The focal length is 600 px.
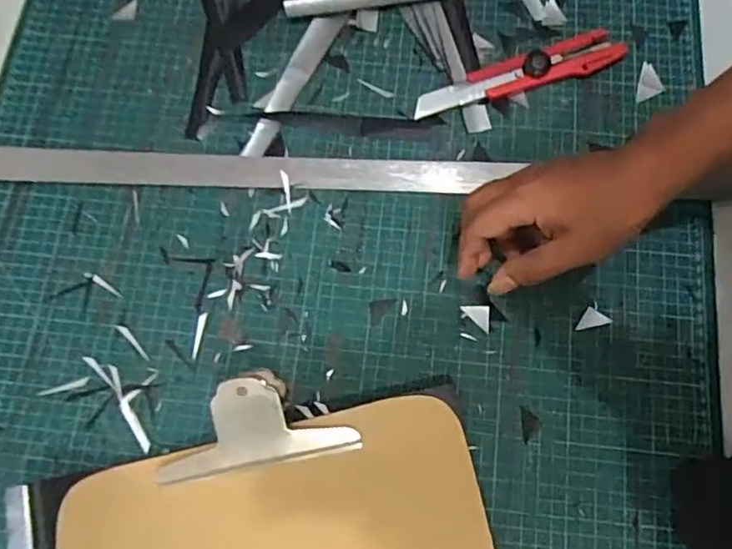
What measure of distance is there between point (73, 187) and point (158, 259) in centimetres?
9.8

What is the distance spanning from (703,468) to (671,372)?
68mm

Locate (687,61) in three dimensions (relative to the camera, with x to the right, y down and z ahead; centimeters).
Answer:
(27.7, -18.3, 50.3)

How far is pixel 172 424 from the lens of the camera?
442mm

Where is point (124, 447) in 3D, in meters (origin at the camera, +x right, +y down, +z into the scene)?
(-0.173, 0.124, 0.439)

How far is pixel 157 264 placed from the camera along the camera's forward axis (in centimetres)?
47.7

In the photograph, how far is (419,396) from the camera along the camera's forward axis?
0.427 m

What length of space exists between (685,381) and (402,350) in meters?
0.208

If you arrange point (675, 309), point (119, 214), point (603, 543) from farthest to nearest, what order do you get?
1. point (119, 214)
2. point (675, 309)
3. point (603, 543)

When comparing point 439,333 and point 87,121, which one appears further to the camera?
point 87,121

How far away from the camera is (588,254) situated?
380mm

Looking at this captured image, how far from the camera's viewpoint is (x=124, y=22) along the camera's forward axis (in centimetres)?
54.8

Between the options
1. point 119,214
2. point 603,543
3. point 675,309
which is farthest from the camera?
point 119,214

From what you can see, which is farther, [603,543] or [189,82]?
[189,82]

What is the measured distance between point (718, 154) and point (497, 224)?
0.134 metres

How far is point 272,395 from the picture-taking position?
0.412m

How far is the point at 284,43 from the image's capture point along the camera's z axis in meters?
0.527

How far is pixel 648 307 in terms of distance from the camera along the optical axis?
0.446 metres

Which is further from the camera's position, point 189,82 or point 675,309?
point 189,82

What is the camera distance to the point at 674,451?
41.4cm

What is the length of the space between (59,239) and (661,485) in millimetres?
491

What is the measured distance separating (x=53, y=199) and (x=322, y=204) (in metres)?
0.221

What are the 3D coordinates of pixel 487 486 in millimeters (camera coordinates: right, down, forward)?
(85, 149, 417)
